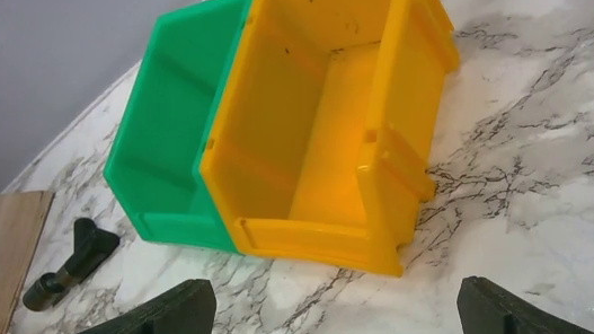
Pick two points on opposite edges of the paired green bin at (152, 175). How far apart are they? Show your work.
Physical size: about 18.2 cm
Edge pixels: (167, 242), (185, 8)
Size in pixels = sqrt((185 - 167)^2 + (242 - 8)^2) = 235 px
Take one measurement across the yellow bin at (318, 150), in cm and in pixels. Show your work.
Physical size: about 13.0 cm
Edge pixels: (226, 86), (433, 125)
Size in pixels = sqrt((433 - 226)^2 + (125 - 86)^2) = 211 px
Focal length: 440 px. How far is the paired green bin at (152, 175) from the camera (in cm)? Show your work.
Depth = focal length * physical size / size in pixels = 440 * 18.2 / 235 = 34.1 cm
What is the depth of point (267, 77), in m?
0.293
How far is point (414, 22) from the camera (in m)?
0.231
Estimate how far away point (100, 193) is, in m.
0.499
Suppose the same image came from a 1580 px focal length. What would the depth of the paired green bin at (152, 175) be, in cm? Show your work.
Depth = focal length * physical size / size in pixels = 1580 * 18.2 / 235 = 122.4 cm
